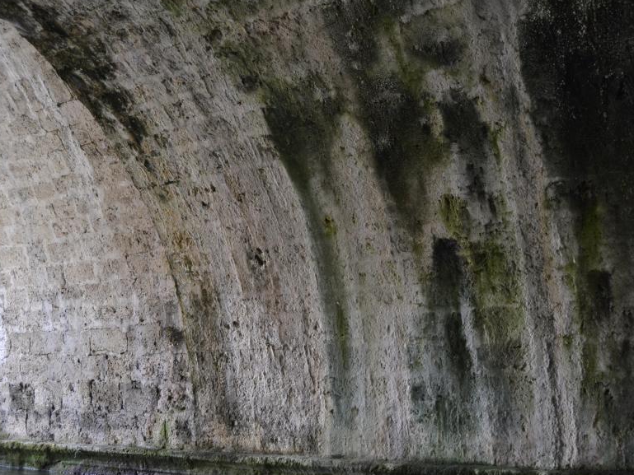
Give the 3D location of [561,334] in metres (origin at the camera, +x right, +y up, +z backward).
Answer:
(1.44, -0.57, -5.03)

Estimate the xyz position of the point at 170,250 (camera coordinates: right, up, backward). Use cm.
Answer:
(-114, -10, -674)

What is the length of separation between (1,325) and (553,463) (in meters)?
5.51

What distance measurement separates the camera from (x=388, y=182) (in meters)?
5.41

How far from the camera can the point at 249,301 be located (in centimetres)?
632

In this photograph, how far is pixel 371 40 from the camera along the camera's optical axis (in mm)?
5002

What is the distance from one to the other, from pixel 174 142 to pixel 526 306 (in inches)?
107

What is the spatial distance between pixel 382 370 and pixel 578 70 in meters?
2.29

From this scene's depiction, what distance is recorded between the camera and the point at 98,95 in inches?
244

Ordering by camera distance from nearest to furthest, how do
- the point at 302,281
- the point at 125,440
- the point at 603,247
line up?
the point at 603,247
the point at 302,281
the point at 125,440

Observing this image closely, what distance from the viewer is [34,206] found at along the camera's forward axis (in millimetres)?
7465

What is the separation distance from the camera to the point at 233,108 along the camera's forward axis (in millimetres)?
5692

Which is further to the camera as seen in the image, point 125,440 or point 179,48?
point 125,440

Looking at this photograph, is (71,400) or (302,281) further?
(71,400)

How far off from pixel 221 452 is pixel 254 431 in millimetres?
327

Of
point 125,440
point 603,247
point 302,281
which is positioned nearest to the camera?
point 603,247

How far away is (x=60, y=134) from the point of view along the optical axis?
22.2 ft

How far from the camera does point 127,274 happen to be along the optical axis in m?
7.14

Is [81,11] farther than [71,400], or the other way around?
[71,400]

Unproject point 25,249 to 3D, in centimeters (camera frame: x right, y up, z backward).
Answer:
(-261, -11, -779)

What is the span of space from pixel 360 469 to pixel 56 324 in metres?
3.48

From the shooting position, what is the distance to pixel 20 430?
26.2ft

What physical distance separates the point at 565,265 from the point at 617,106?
3.10 ft
